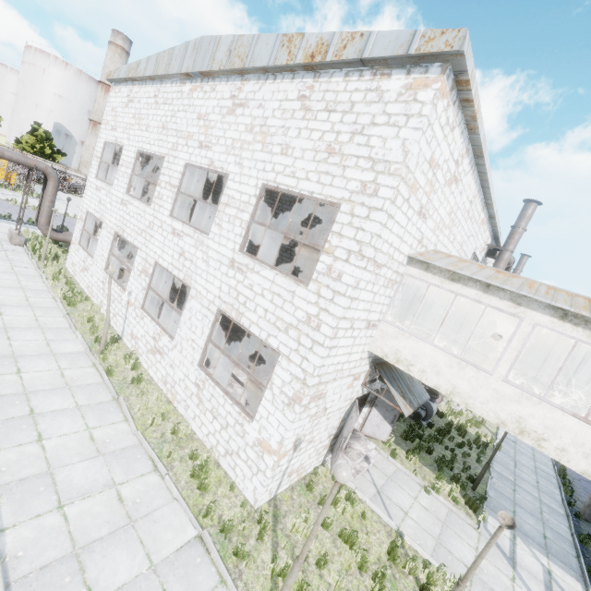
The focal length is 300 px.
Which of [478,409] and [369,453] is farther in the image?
[369,453]

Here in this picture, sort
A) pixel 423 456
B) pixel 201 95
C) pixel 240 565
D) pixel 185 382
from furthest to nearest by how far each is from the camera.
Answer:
1. pixel 423 456
2. pixel 201 95
3. pixel 185 382
4. pixel 240 565

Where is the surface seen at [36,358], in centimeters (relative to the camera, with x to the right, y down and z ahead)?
(-856, 209, 977)

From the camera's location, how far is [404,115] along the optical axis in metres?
6.22

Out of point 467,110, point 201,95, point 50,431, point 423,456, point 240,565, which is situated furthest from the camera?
point 423,456

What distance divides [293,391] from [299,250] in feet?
43.1

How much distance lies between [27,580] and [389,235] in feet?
30.1

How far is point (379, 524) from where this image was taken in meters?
8.68

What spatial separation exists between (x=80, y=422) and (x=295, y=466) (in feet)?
19.9

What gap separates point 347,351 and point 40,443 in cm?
785

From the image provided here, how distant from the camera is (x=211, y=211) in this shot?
2377 cm

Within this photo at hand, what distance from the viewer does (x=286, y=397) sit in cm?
736

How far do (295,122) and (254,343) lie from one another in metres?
12.0

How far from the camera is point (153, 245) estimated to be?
12.0m

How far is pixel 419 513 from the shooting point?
9.73m

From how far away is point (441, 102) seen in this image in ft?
20.2

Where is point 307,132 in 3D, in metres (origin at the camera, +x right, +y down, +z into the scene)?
(0.30, -4.28, 7.76)

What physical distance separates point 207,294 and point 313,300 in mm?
4147

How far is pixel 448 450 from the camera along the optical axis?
14688mm

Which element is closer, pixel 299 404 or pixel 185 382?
pixel 299 404

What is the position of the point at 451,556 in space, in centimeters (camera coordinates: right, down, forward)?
(452, 758, 859)

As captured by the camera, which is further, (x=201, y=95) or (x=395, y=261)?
(x=201, y=95)

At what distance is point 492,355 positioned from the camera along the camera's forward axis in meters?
57.3
